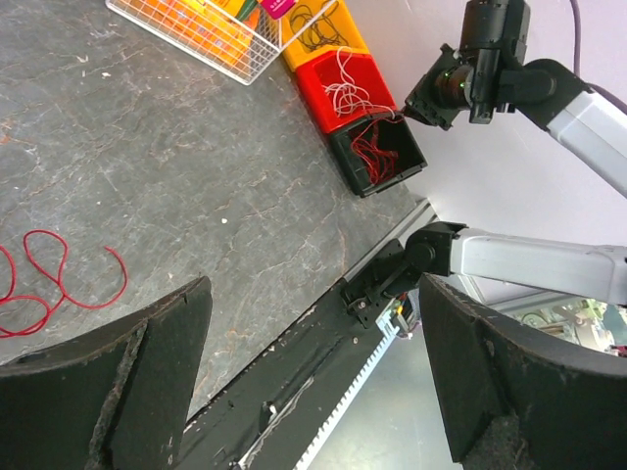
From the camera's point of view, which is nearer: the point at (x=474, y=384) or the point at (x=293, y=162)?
the point at (x=474, y=384)
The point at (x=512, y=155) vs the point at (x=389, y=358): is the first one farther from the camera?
yes
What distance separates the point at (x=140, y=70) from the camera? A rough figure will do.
0.45 meters
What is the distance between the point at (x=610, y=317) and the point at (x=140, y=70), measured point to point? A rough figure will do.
0.92 meters
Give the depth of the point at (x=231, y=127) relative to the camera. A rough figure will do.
0.52 meters
